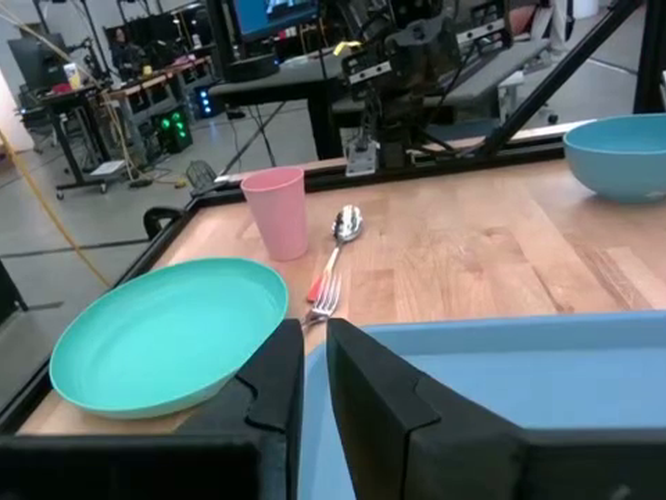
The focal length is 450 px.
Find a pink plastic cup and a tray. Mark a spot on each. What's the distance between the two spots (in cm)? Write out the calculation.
Pink plastic cup: pixel (274, 193), depth ≈ 55.1 cm
Tray: pixel (545, 367), depth ≈ 34.6 cm
Gap across the image ≈ 26.4 cm
Depth gap = 55.1 - 34.6 = 20.5 cm
Distance = √(gap across the image² + depth gap²) = √(26.4² + 20.5²) = 33.4 cm
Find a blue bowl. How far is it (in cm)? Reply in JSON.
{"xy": [634, 154], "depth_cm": 48.1}
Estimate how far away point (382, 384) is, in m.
0.071
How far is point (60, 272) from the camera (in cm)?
306.9
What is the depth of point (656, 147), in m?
0.559
